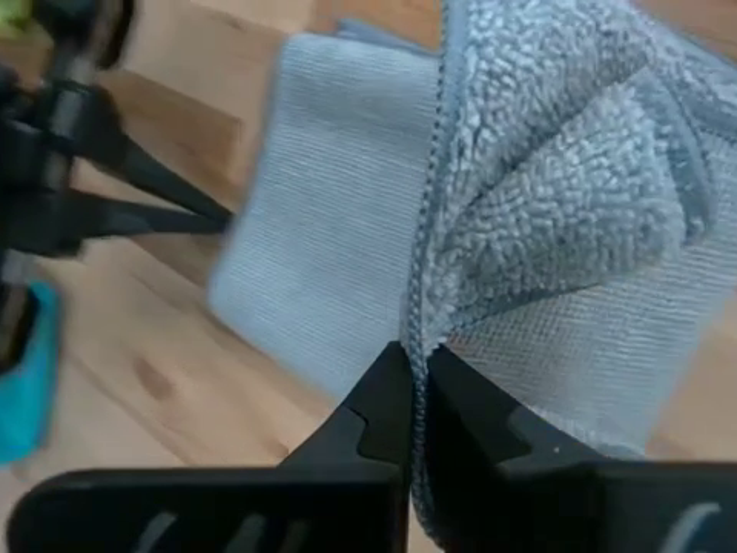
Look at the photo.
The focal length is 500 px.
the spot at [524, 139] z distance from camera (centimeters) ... 12
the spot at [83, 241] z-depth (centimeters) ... 22
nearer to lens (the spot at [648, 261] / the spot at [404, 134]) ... spot at [648, 261]
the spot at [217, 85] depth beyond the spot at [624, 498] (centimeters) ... 21
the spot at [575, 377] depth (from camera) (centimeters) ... 16
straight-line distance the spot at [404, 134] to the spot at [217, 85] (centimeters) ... 11
